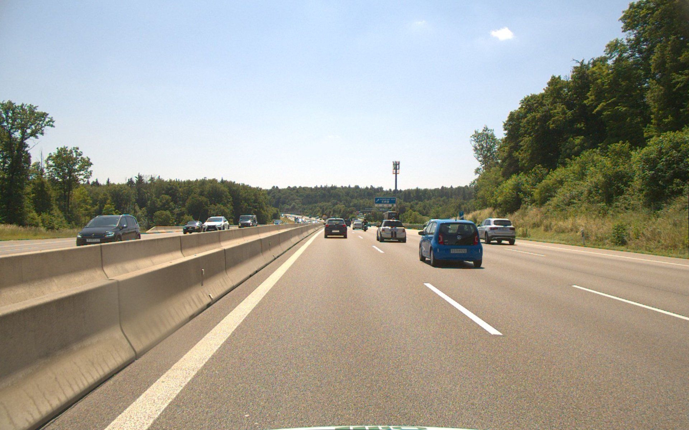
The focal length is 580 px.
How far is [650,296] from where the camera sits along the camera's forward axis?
11.6 m

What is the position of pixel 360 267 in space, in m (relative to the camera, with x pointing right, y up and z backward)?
(0.32, -1.63, -17.68)

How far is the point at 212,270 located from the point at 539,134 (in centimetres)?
6679

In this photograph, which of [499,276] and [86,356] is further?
[499,276]

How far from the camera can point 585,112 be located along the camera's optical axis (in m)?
67.0

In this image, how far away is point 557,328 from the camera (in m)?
8.17

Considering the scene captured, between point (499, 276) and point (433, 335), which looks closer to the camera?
point (433, 335)

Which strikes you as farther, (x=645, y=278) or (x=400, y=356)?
(x=645, y=278)

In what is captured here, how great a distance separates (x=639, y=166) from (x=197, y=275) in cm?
3732

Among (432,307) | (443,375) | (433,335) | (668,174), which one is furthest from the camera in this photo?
(668,174)

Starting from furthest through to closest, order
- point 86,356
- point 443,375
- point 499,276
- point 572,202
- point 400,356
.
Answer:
point 572,202, point 499,276, point 400,356, point 443,375, point 86,356

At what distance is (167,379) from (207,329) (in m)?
2.30

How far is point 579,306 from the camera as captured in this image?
1016 centimetres

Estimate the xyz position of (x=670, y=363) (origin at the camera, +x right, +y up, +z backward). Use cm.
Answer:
(343, -155, -620)

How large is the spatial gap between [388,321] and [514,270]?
9.78 m

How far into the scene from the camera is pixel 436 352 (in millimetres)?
6552

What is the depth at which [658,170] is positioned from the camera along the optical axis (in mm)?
38042

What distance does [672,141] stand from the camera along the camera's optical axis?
1501 inches

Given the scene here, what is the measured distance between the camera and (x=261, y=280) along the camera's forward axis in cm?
1371

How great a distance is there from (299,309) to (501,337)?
3.48 meters

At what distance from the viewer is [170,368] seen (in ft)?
18.9

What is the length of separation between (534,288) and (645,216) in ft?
96.1

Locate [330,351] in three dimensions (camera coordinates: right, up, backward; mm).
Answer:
(-223, -1516, -6567)
